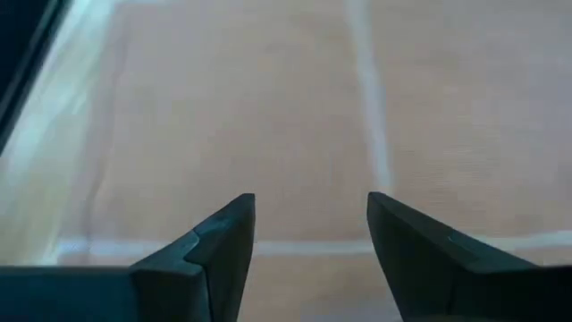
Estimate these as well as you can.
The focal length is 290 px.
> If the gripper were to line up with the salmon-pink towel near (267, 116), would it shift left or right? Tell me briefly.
From the hand's current position, the salmon-pink towel near (267, 116) is to the left.
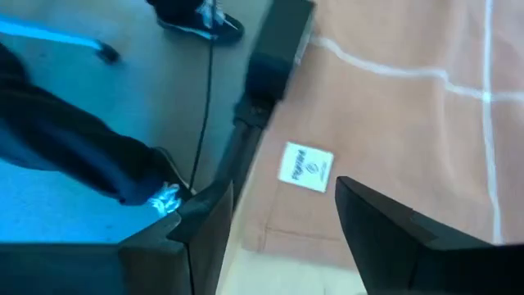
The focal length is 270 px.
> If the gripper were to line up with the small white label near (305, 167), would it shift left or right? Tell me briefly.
From the hand's current position, the small white label near (305, 167) is to the right.
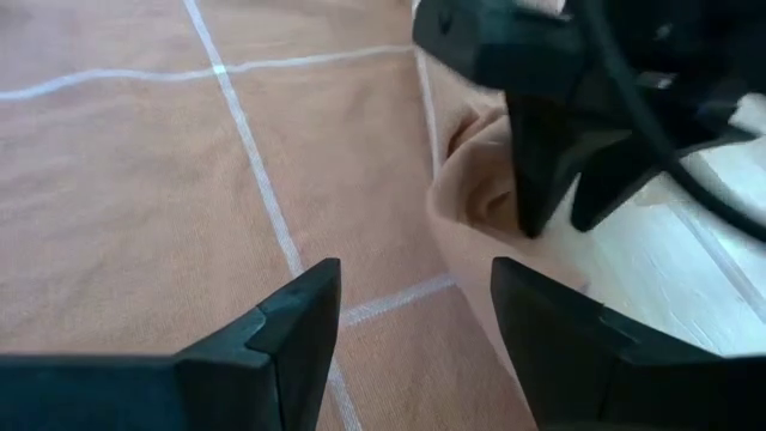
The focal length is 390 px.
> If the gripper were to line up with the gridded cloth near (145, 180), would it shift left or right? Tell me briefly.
From the hand's current position, the gridded cloth near (145, 180) is to the left.
